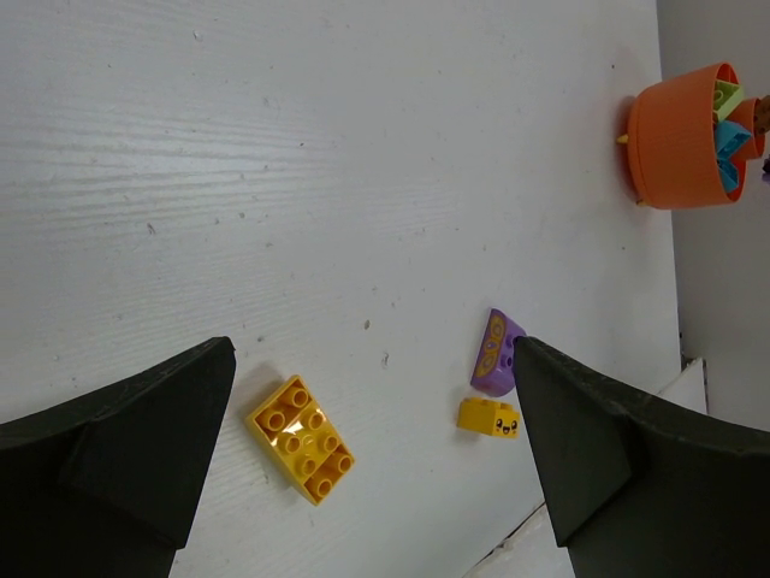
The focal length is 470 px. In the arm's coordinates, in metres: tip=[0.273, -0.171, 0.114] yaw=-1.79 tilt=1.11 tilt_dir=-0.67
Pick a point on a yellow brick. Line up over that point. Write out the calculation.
Yellow brick: at (302, 440)
Spot straight below the gripper: (231, 338)
Offset right in the picture ≈ 0.031 m
Offset up in the picture ≈ -0.052 m
Picture right, in the arm's axes = (cos(yaw), sin(yaw)) = (cos(-1.79), sin(-1.79)) = (-0.217, -0.976)
Picture up, in the arm's axes = (-sin(yaw), cos(yaw)) = (0.976, -0.217)
Move = offset right × picture right + offset up × picture up = 0.031 × (-0.217, -0.976) + (-0.052) × (0.976, -0.217) = (-0.057, -0.019) m
New position = tip + move = (0.273, -0.171) + (-0.057, -0.019) = (0.216, -0.190) m
Length of the move = √((-0.057)² + (-0.019)²) = 0.060 m
Lined up before the move (within 0.02 m)? 0.060 ≥ 0.02, so no
